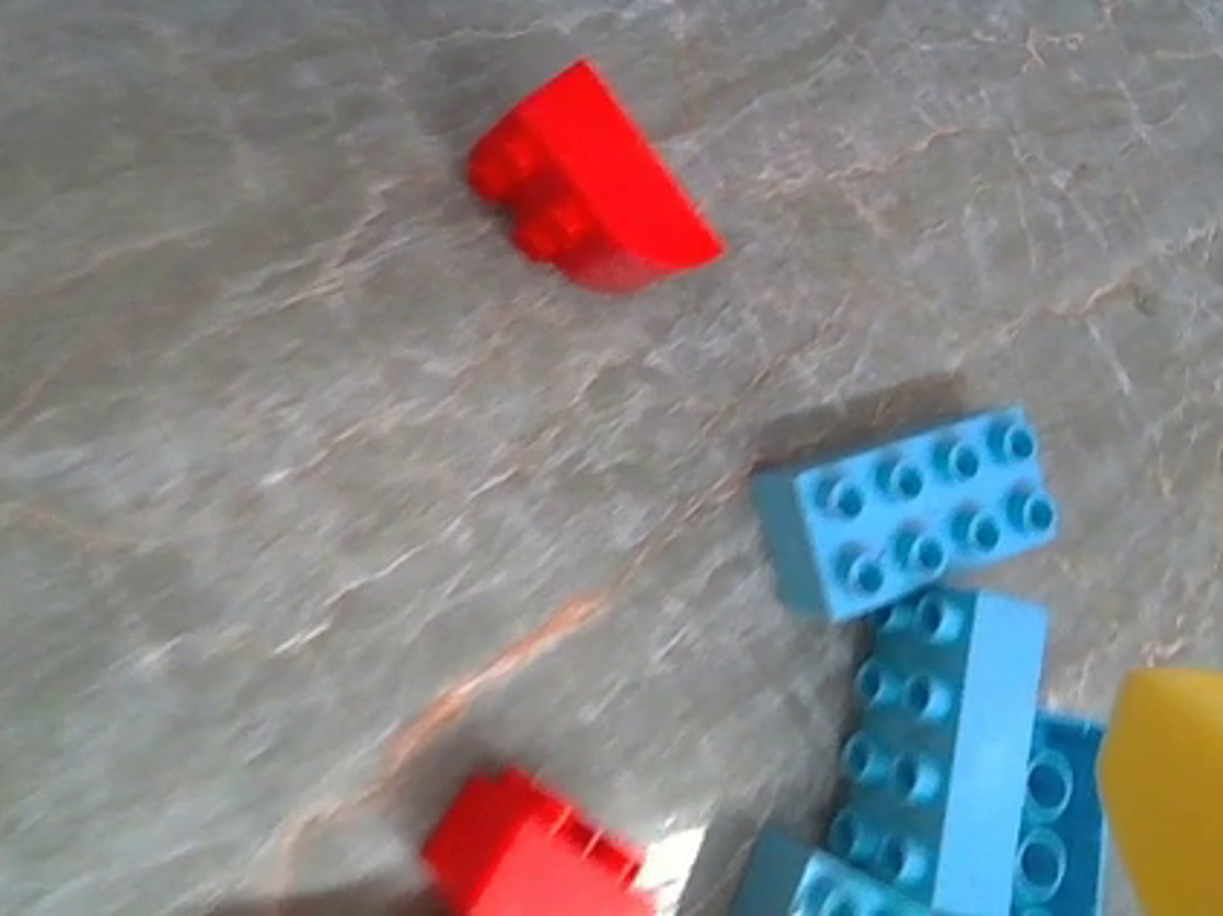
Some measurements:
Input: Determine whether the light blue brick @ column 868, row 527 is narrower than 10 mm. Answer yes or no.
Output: No
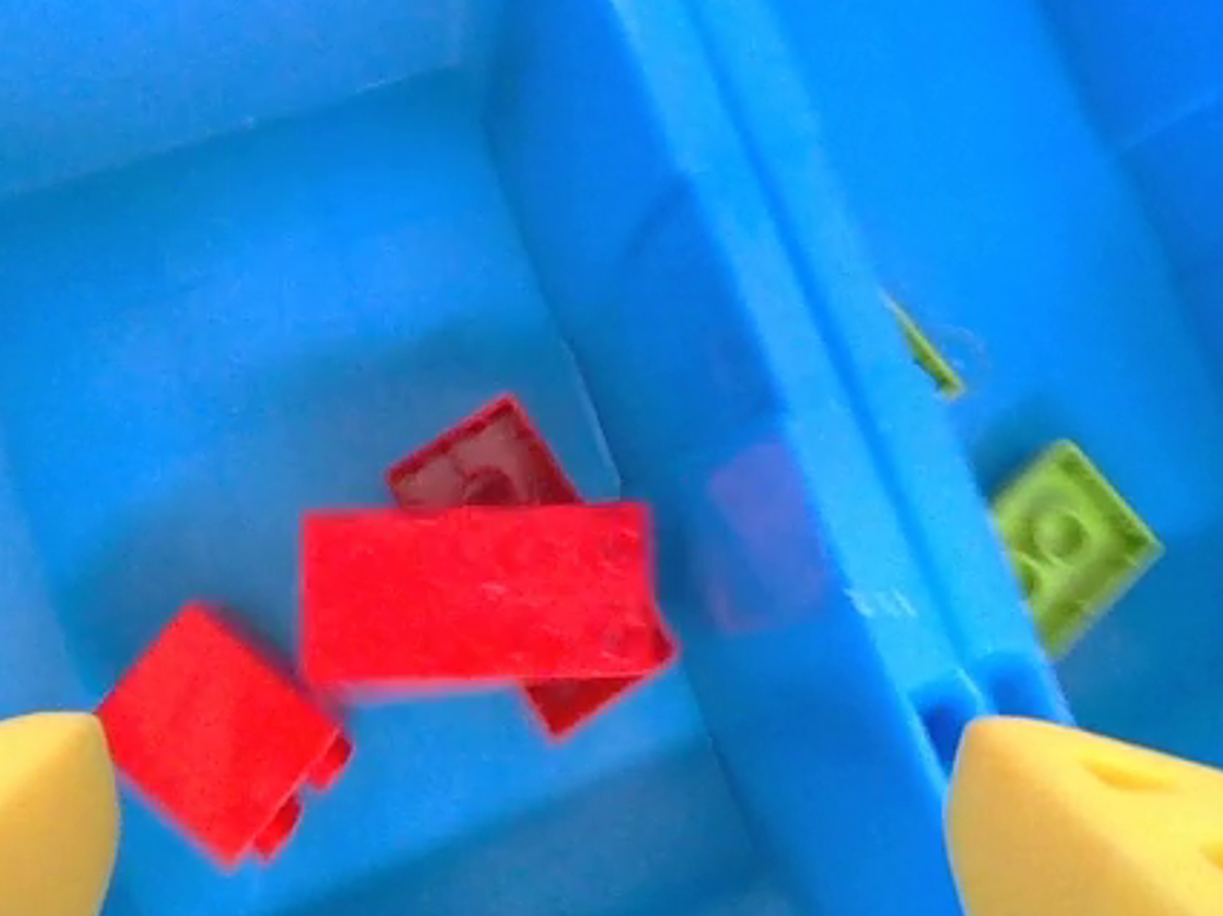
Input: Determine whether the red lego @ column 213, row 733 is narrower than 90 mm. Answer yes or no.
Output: Yes
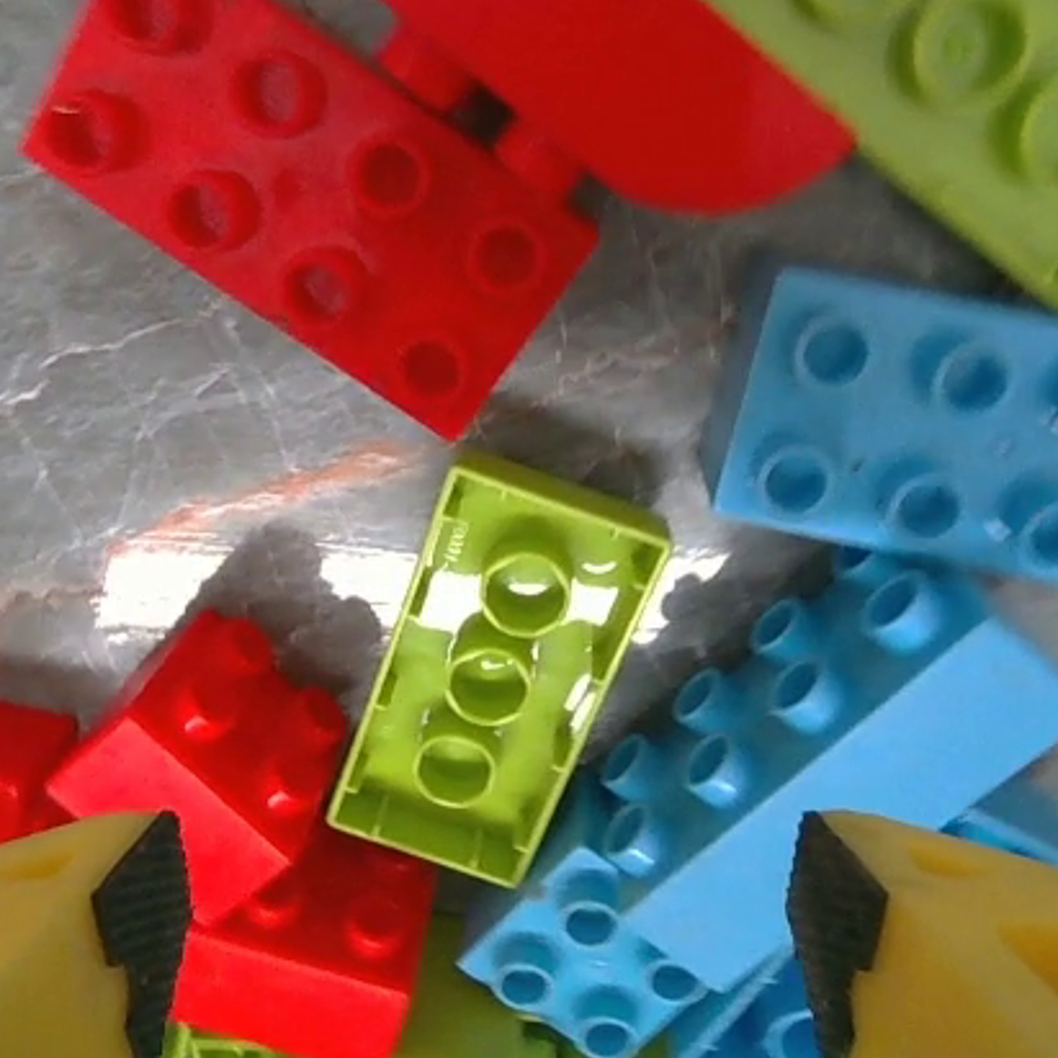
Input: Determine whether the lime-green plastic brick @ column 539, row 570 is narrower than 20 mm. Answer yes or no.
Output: No
